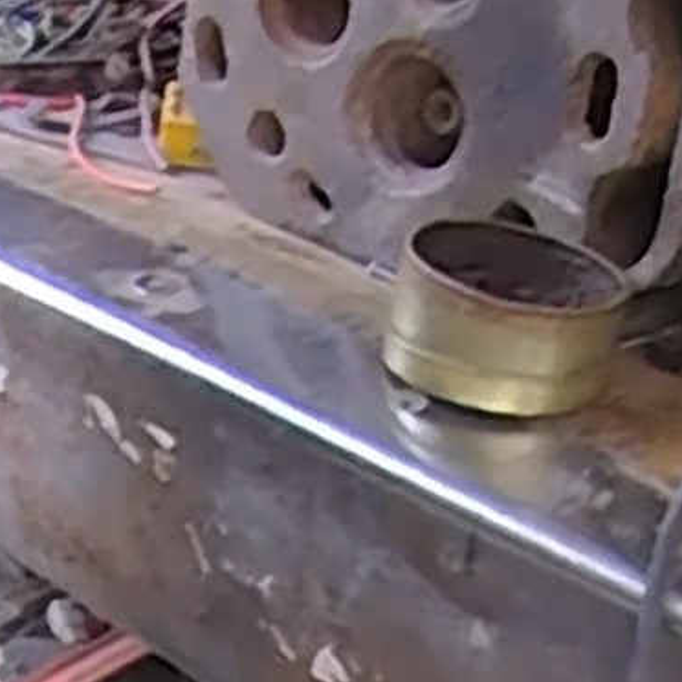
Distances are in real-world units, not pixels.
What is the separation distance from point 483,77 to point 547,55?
0.080ft

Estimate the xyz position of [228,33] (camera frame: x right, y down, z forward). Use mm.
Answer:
(-40, -109, 519)

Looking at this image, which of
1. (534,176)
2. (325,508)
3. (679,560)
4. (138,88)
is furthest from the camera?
(138,88)

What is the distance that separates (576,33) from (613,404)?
111mm

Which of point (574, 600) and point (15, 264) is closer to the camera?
point (574, 600)

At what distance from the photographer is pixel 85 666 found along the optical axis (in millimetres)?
767

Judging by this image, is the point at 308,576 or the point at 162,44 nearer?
the point at 308,576

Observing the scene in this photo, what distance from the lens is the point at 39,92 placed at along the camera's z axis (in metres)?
0.64

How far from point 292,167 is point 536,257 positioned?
11.2cm

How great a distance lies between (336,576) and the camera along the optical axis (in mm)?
407

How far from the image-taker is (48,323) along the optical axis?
470 mm

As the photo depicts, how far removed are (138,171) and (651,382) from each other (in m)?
0.22

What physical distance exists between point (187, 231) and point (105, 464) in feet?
0.28

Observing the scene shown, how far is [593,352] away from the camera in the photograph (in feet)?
1.30

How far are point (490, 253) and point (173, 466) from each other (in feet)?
0.38

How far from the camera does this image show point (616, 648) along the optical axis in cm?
35.1

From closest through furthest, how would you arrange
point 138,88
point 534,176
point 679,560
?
point 679,560, point 534,176, point 138,88

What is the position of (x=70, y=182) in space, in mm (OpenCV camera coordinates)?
(-99, -58, 541)

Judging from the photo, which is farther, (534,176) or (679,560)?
(534,176)

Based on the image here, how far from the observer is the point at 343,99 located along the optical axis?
0.49 metres

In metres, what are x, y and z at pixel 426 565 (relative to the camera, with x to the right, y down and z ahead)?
(0.022, 0.058, 0.385)

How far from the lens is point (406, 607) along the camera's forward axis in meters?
0.39

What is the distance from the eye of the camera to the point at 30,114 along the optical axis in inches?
23.70
